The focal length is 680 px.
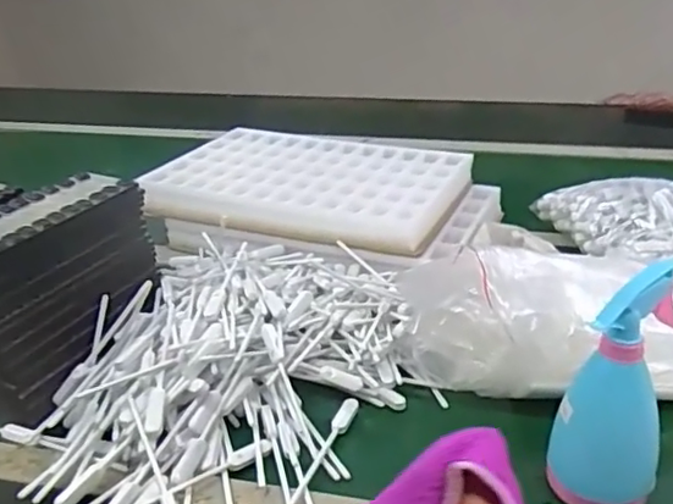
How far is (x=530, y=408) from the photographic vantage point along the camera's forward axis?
0.65 metres

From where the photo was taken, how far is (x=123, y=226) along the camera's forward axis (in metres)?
0.70

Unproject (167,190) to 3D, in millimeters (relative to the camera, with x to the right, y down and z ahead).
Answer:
(-229, -83, 932)

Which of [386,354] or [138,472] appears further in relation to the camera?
[386,354]

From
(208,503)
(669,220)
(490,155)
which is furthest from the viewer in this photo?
(490,155)

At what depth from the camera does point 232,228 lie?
90.9 centimetres

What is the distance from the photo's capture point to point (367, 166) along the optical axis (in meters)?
0.97

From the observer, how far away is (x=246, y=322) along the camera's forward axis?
28.25 inches

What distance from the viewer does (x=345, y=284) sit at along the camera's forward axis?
78.7 centimetres

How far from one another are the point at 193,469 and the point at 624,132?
1129 mm

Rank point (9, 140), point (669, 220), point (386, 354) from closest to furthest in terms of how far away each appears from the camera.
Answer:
1. point (386, 354)
2. point (669, 220)
3. point (9, 140)

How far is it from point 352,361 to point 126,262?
254 millimetres

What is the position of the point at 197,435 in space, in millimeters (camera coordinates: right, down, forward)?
(-123, 161, 607)

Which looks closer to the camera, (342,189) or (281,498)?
(281,498)

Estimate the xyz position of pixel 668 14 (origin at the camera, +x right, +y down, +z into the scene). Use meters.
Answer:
(1.026, -0.735, 2.076)

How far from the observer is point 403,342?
0.70 metres

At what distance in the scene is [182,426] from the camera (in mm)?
608

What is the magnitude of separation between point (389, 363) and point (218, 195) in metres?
0.35

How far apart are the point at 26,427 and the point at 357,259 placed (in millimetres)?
405

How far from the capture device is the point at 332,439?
2.044ft

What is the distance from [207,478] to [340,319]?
0.721 ft

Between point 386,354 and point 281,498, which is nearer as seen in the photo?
point 281,498

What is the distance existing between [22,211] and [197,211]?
290mm
